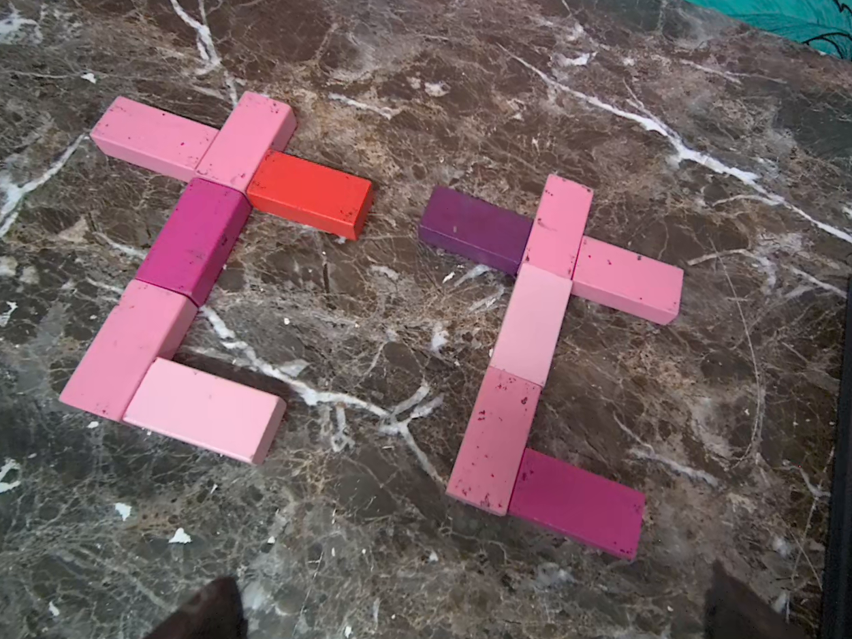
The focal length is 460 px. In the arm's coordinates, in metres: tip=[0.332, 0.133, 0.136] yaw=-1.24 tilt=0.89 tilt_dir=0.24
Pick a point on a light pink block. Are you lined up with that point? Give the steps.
Light pink block: pixel (192, 406)
Where the gripper would land if lowered vertically: (443, 576)
Offset right in the picture ≈ -0.115 m
Offset up in the picture ≈ 0.064 m
Picture right, in the arm's axes = (cos(yaw), sin(yaw)) = (cos(-1.24), sin(-1.24)) = (0.325, -0.946)
Picture up, in the arm's axes = (-sin(yaw), cos(yaw)) = (0.946, 0.325)
Move = offset right × picture right + offset up × picture up = -0.115 × (0.325, -0.946) + 0.064 × (0.946, 0.325) = (0.023, 0.130) m
New position = tip + move = (0.332, 0.133) + (0.023, 0.130) = (0.355, 0.263) m
Distance to move = √(0.023² + 0.130²) = 0.132 m
Lined up (within 0.02 m)? 0.132 ≥ 0.02, so no
